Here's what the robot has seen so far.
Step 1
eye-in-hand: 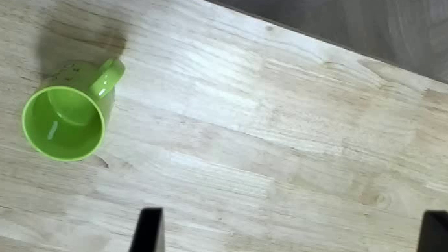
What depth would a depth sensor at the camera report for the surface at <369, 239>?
Its depth is about 27.7in.
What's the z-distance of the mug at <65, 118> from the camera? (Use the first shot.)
22.7in, roughly.
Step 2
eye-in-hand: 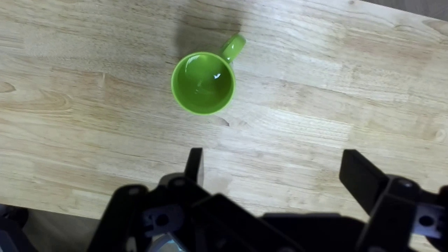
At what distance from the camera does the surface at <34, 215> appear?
Looks like 55.6in.
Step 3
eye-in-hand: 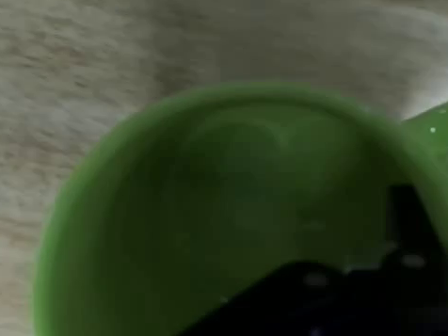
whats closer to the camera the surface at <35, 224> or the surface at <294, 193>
Should be the surface at <294, 193>.
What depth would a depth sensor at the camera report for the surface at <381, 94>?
Approximately 9.0in.
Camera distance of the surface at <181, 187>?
8.4in, roughly.
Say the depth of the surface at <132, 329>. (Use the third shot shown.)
Roughly 7.3in from the viewpoint.
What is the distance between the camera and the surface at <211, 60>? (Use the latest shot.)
That's 9.3in.
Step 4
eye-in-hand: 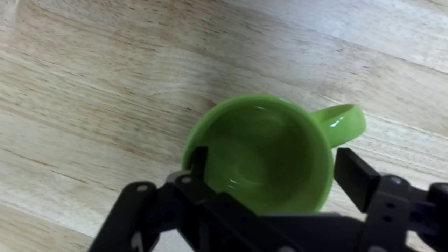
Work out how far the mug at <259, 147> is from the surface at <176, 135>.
About 3.2in, straight-line.
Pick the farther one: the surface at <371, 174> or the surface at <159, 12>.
The surface at <159, 12> sits farther back.
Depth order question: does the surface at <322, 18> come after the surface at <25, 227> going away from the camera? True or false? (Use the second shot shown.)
false
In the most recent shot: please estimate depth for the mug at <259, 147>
8.4in, roughly.
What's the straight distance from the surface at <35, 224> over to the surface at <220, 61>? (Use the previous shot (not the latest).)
3.6in
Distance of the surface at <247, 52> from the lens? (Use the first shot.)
22.7in, roughly.
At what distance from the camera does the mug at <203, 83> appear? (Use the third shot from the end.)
Somewhere near 16.8in.
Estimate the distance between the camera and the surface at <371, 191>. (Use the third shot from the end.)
About 5.0in.
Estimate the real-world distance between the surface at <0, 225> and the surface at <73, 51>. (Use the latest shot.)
roughly 7.7in
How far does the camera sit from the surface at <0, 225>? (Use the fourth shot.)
Around 10.4in.
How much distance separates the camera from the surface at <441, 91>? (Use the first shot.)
Estimated at 24.3in.
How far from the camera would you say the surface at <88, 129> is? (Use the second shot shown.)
Close to 18.5in.
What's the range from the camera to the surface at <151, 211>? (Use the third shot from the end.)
4.3in, roughly.
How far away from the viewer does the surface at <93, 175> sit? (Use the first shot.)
About 24.6in from the camera.
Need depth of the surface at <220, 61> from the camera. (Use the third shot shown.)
Roughly 9.2in.
